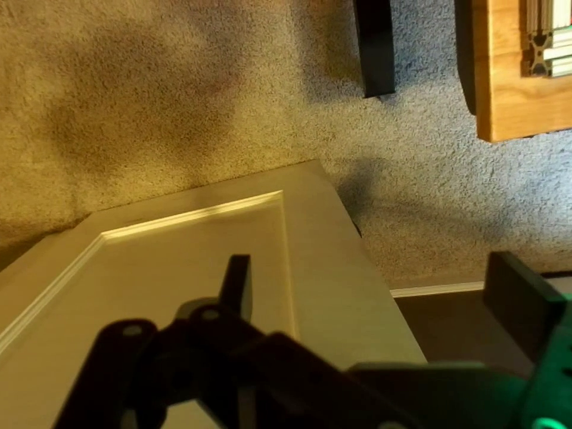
**Question:** Determine whether the point at <143, 341> or the point at <213, 169> is closer to the camera.
[1] the point at <213, 169>
[2] the point at <143, 341>
**Answer:** [2] the point at <143, 341>

**Question:** How far is the point at <313, 37> located from the point at <47, 361>?
[1] 50 cm
[2] 86 cm
**Answer:** [2] 86 cm

**Question:** Does the camera see the point at <226, 16> from a shorter distance than the point at <561, 276>?
[1] No
[2] Yes
**Answer:** [2] Yes

**Question:** closest to cam between the point at <47, 361> and the point at <313, 37>?
[1] the point at <313, 37>
[2] the point at <47, 361>
**Answer:** [2] the point at <47, 361>

